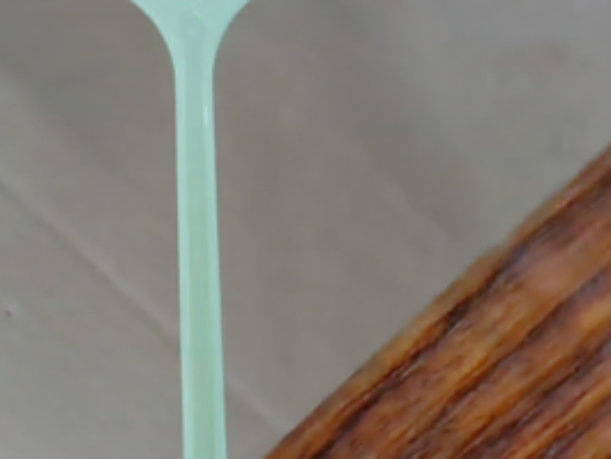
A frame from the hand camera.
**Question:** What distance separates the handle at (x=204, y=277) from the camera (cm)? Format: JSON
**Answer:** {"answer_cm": 17.0}

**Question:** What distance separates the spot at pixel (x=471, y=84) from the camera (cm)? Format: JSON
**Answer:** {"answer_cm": 33.9}

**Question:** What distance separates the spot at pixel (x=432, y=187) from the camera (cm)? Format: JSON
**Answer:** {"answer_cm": 34.7}

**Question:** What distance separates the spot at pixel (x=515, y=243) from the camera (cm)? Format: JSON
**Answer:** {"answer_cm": 36.1}

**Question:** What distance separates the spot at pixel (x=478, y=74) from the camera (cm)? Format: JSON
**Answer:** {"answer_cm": 33.9}

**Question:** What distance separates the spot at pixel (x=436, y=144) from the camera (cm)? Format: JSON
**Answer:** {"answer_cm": 34.3}

